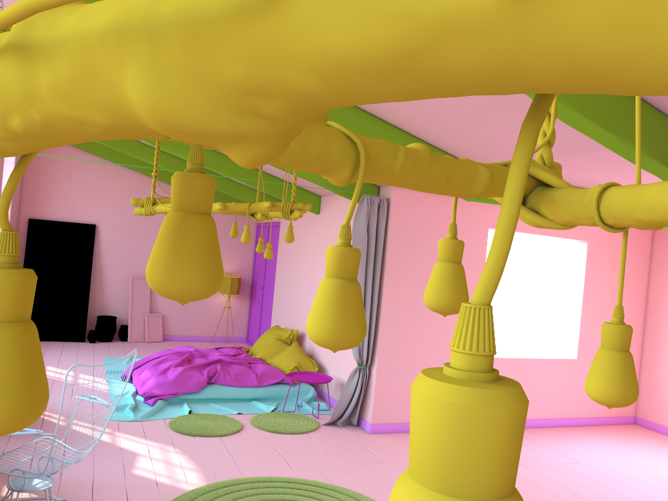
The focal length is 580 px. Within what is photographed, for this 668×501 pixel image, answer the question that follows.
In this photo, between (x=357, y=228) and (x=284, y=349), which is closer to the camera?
(x=357, y=228)

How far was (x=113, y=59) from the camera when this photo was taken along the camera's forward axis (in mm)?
352

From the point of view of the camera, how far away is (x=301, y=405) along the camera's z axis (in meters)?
7.67

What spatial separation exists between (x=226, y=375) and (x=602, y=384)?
6941mm

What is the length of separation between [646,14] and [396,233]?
665cm

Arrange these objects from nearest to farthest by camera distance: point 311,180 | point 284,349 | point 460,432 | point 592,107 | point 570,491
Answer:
1. point 460,432
2. point 592,107
3. point 570,491
4. point 311,180
5. point 284,349

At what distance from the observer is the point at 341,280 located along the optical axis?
0.94 meters

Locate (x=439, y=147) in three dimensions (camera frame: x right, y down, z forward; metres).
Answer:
(0.91, -0.95, 5.01)

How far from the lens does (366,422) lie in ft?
22.6

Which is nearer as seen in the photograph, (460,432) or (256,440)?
(460,432)

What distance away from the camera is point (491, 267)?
30cm

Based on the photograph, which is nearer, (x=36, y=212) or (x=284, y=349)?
(x=284, y=349)

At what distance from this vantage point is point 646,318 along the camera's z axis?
842cm

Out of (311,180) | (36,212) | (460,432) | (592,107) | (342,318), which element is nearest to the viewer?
(460,432)

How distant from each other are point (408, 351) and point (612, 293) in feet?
11.0

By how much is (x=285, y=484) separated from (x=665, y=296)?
6193mm

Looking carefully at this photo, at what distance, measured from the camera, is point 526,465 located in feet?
20.3

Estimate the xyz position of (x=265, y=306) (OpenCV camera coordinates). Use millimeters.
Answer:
(-1346, 960, 11318)

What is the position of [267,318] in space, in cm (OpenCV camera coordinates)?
(-127, 117, 1109)

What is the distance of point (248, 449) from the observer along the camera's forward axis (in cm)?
588

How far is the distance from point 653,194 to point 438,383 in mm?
919

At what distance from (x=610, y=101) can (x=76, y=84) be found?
127 inches

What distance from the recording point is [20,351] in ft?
1.90
